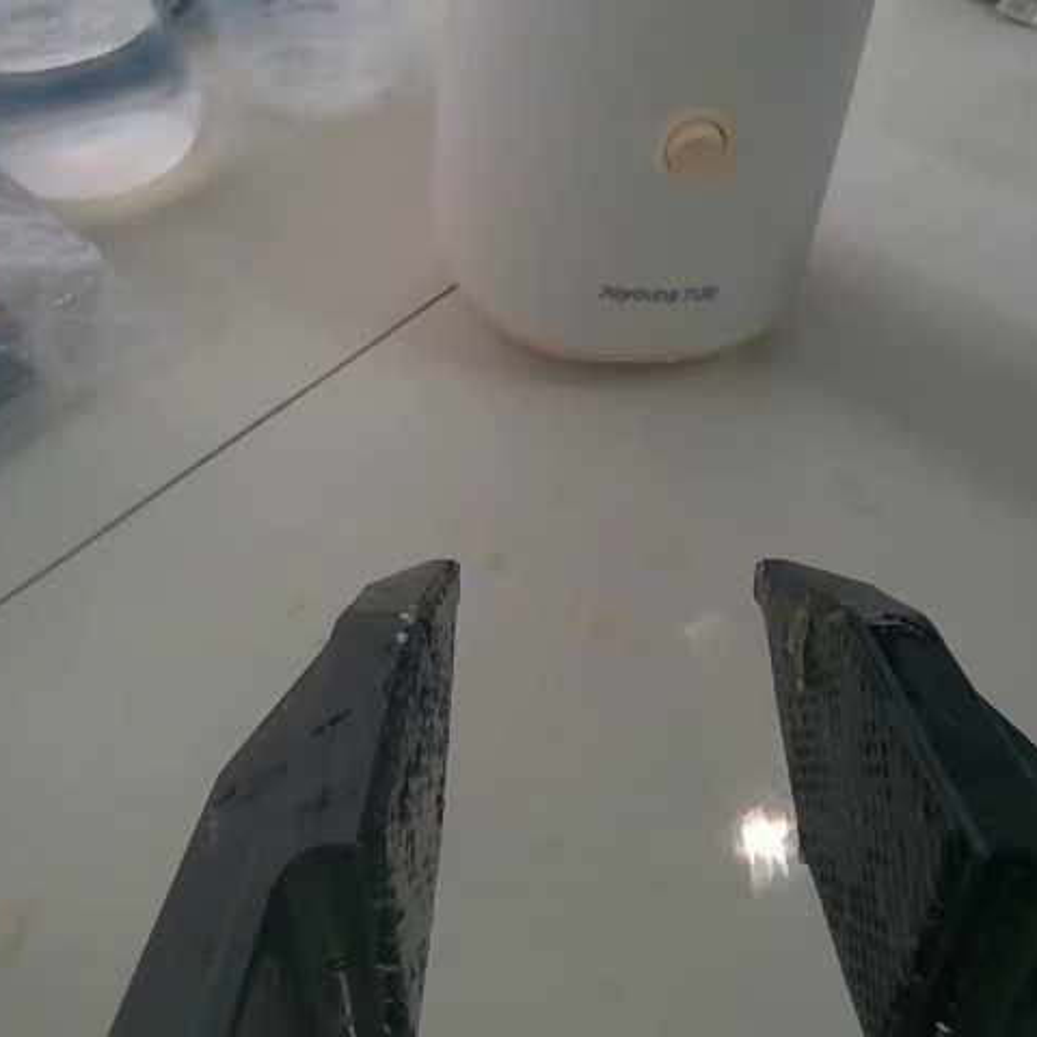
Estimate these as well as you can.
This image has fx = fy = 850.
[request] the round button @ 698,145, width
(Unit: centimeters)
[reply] About 1.8 centimeters.
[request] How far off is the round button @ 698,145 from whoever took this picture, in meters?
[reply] Roughly 0.227 meters.
